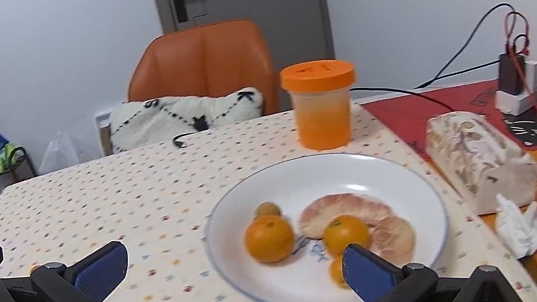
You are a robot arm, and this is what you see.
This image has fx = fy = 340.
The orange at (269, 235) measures 41 mm across.
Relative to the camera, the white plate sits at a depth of 258 mm.
